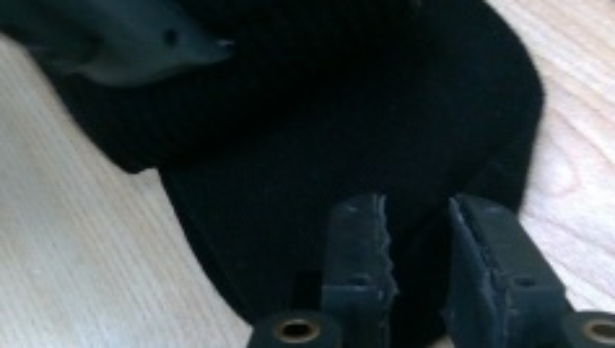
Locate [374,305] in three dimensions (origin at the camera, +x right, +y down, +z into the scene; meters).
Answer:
(0.008, 0.016, 0.066)

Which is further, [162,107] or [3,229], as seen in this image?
[3,229]

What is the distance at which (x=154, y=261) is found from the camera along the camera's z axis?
0.138 meters

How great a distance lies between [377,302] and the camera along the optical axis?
0.066 m

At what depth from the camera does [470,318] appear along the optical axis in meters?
0.077

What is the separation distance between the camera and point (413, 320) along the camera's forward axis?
9.9 centimetres

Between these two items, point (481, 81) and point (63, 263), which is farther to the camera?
point (63, 263)

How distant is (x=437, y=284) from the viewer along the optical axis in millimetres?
97

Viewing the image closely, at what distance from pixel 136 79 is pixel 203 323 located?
0.057 m

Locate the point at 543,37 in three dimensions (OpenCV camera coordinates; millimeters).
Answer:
(55, -32, 128)

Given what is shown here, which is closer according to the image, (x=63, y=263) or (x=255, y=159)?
(x=255, y=159)

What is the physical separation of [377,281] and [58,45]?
6.3 centimetres

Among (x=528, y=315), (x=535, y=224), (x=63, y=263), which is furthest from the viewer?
(x=63, y=263)

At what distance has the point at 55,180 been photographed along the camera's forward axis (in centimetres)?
15.5

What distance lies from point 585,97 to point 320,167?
6.3 cm

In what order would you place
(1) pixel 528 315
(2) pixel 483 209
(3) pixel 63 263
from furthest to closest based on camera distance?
(3) pixel 63 263
(2) pixel 483 209
(1) pixel 528 315

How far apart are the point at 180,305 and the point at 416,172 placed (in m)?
0.065

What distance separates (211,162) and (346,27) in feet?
0.142

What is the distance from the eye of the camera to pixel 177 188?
137mm

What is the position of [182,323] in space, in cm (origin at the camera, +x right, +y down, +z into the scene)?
(-2.8, 3.4, 13.0)

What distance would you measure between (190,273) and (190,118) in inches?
1.42

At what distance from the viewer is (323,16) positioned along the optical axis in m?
0.115

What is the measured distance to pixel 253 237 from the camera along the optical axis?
11.2 centimetres
